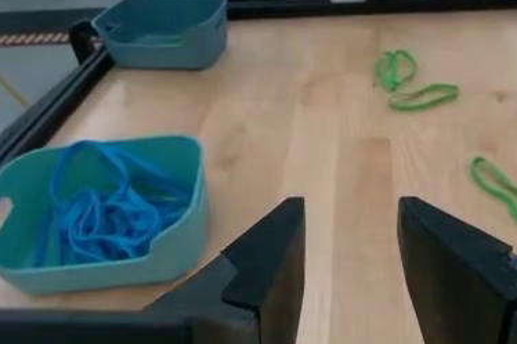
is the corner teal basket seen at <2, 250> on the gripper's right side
no

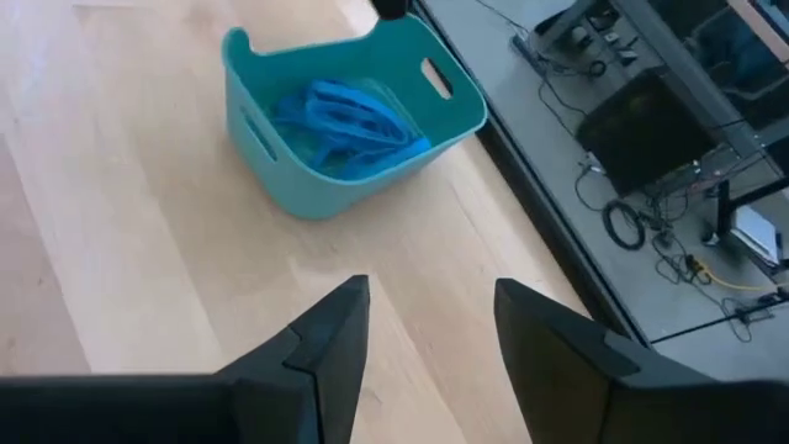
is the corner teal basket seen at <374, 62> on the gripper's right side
no

